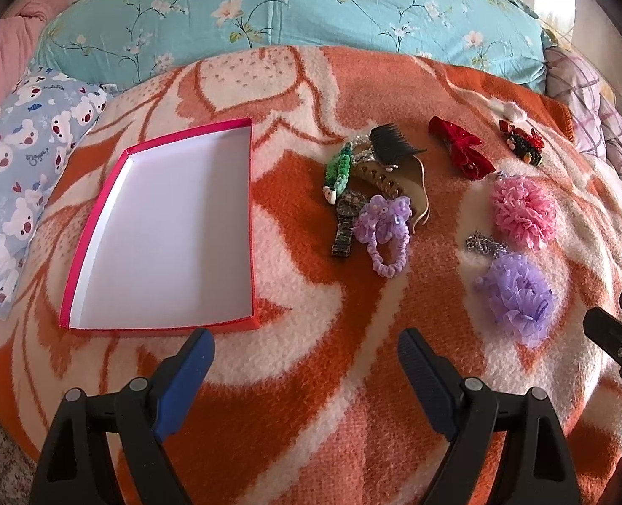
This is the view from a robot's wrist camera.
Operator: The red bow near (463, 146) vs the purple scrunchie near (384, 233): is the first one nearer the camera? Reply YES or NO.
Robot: NO
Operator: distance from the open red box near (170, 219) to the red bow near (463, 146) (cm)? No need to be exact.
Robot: 39 centimetres
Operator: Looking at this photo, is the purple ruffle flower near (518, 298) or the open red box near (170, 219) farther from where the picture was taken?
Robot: The open red box
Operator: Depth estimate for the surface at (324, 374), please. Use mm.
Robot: 182 millimetres
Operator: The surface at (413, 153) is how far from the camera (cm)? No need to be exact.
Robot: 24 centimetres
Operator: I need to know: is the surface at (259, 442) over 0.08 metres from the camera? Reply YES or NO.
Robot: YES
